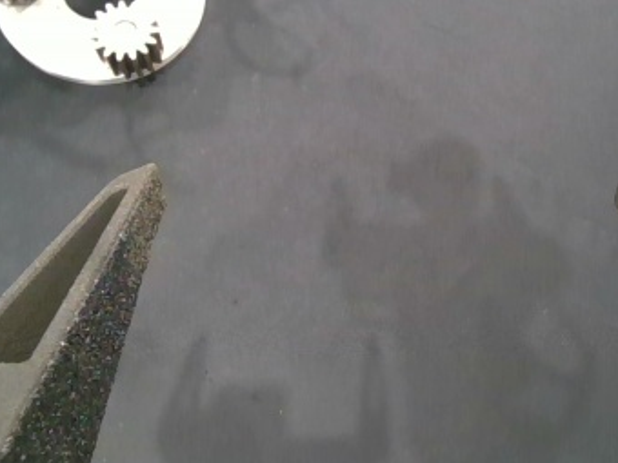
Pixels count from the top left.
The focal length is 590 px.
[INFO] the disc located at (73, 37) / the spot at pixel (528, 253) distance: 33.4 cm.
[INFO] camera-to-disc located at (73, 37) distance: 39.1 cm.
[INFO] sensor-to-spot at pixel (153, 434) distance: 34.8 cm.
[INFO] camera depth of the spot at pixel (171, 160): 38.5 cm.
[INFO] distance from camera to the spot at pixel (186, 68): 40.0 cm.
